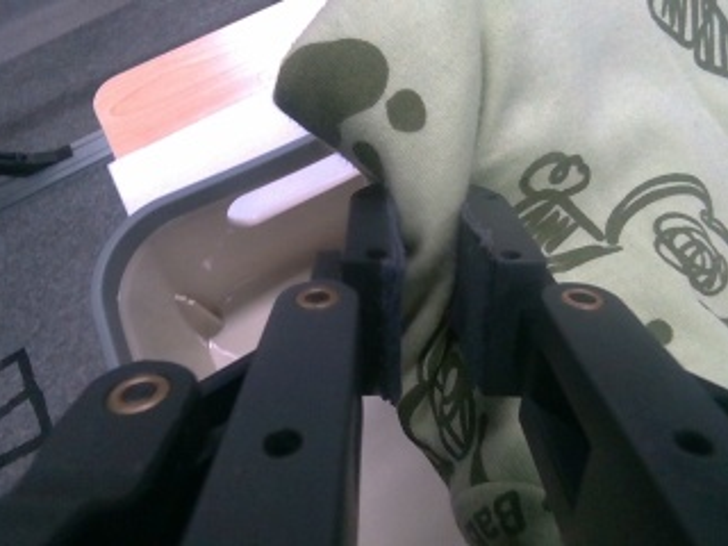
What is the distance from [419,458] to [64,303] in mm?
1087

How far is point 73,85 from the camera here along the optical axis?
1297mm

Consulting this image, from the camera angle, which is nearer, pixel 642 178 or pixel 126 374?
pixel 126 374

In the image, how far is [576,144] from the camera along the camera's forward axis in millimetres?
126

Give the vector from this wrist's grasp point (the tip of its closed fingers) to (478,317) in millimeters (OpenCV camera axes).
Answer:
(11, 13, -16)

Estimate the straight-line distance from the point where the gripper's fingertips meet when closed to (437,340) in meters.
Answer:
0.022

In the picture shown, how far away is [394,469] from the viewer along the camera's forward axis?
9.06 inches

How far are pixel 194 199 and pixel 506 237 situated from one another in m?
0.149

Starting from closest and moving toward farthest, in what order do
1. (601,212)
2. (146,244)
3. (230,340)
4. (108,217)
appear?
(601,212), (146,244), (230,340), (108,217)

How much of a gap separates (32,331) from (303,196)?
1083 millimetres

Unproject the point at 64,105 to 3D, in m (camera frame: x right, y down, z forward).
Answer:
(-0.748, -0.419, 1.270)

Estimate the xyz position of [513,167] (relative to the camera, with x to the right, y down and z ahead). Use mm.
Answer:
(38, -27, 124)

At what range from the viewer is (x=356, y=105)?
103 millimetres

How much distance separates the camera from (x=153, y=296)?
0.217 meters

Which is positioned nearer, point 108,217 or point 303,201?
point 303,201

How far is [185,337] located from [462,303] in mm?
174

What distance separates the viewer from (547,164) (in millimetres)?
124

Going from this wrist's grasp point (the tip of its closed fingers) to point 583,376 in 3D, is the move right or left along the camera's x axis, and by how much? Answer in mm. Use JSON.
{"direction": "right", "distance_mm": 19}

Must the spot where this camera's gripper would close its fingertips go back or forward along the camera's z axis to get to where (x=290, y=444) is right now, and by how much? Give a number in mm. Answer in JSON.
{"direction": "back", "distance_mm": 50}

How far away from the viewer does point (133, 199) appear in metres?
0.311

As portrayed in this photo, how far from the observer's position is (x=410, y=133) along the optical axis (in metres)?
0.103

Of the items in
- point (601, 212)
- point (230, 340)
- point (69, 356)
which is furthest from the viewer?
point (69, 356)

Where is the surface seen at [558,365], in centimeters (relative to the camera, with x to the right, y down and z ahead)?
(2.9, 1.4, 7.2)

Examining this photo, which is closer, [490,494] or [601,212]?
[490,494]

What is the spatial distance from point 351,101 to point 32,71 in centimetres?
157.8

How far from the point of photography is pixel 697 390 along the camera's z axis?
0.059 metres

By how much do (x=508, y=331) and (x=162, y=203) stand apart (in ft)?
0.520
